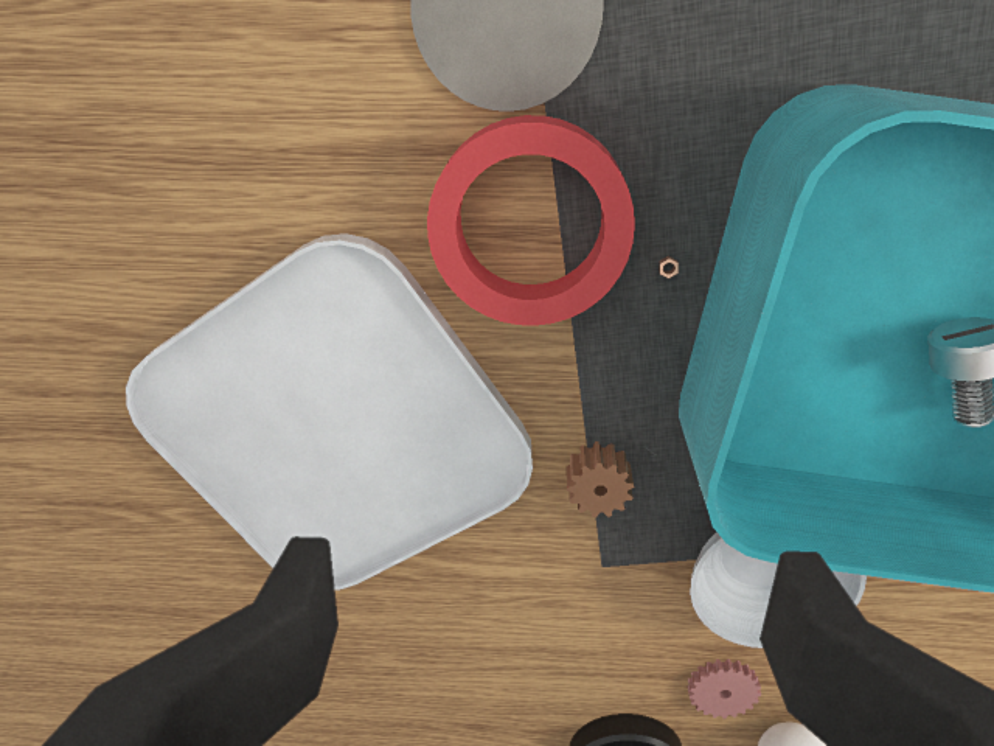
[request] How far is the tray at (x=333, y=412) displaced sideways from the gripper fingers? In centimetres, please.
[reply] Roughly 11.8 centimetres to the left.
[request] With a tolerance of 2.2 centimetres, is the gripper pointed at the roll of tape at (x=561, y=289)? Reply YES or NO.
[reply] NO.
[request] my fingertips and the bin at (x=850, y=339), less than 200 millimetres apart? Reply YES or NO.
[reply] NO.
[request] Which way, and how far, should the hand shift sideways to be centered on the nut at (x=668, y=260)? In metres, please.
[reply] It's 0.076 metres to the right.
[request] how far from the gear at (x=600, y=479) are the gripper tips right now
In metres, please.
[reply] Roughly 0.310 metres.
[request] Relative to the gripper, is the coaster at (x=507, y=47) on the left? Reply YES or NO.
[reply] YES.
